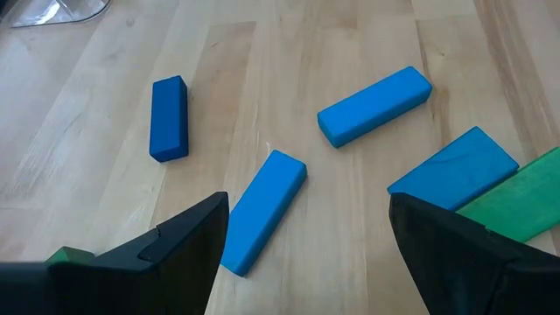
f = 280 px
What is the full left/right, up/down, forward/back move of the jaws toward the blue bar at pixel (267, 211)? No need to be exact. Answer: left by 19mm, down by 29mm and forward by 49mm
